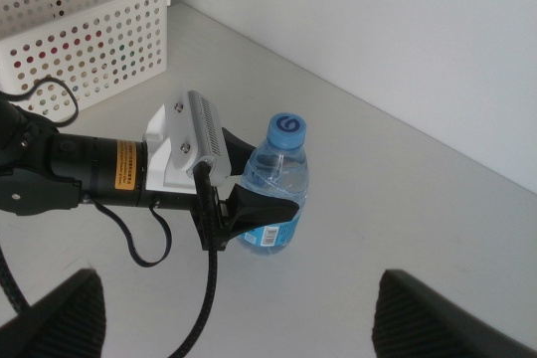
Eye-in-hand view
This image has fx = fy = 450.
What's the approach distance from the fingertips to the bottle at column 274, row 177?
A. 582 millimetres B. 273 millimetres C. 1242 millimetres
B.
Would you need to slide right to line up with the blue cap at column 288, row 125?
A. No B. Yes
B.
Would a 700 millimetres advance of the TCP along its approach vector fall short of the blue label at column 272, row 235?
A. Yes B. No
B.
left or right to line up w/ the bottle at column 274, row 177?
A. left B. right
B.
Measured only along the gripper's pointing direction, how far away from the fingertips is the blue cap at column 288, row 125?
A. 271 millimetres B. 874 millimetres C. 1572 millimetres D. 486 millimetres
A.
